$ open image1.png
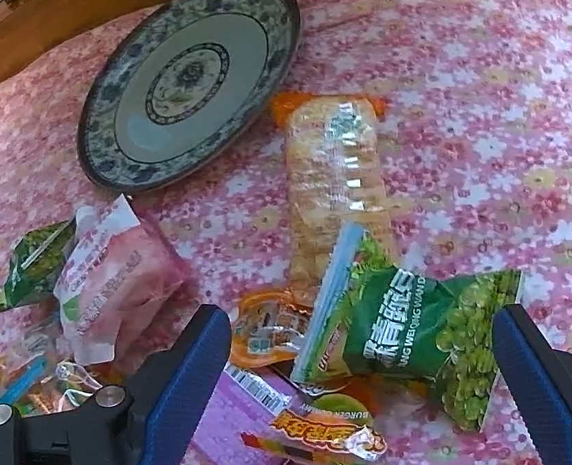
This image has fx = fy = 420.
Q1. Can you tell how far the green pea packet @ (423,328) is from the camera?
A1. 12.3 centimeters

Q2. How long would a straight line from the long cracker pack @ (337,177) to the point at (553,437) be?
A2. 12.5 centimeters

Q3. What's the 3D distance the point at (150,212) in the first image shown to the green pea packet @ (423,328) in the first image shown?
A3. 16.2 centimeters

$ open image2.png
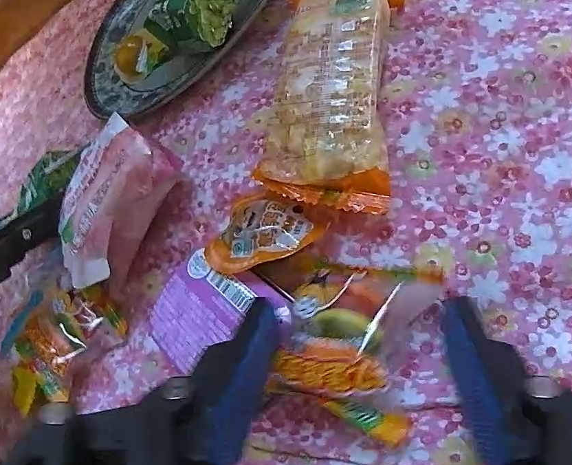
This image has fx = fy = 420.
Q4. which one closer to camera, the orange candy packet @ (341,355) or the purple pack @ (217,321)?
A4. The orange candy packet

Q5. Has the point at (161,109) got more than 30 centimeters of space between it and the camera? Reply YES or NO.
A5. NO

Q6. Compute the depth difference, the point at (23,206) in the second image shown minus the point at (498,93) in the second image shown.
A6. 8.6 centimeters

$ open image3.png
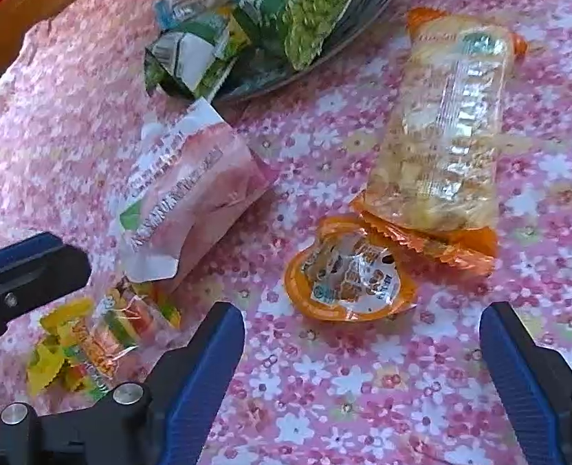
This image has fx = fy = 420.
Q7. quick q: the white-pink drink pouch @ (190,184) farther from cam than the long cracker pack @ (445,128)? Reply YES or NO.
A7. YES

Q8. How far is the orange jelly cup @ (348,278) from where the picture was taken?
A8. 13.5 centimeters

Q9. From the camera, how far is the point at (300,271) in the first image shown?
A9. 16.5 centimeters

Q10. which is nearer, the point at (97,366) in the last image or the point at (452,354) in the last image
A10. The point at (452,354) in the last image

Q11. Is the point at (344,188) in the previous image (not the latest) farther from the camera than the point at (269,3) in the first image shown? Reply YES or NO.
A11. NO

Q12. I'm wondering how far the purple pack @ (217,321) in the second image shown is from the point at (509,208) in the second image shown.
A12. 10.2 centimeters

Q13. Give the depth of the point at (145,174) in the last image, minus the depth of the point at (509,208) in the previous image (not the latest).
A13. 5.8 centimeters

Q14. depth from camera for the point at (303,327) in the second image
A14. 12.6 centimeters

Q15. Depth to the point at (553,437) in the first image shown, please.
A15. 6.6 centimeters

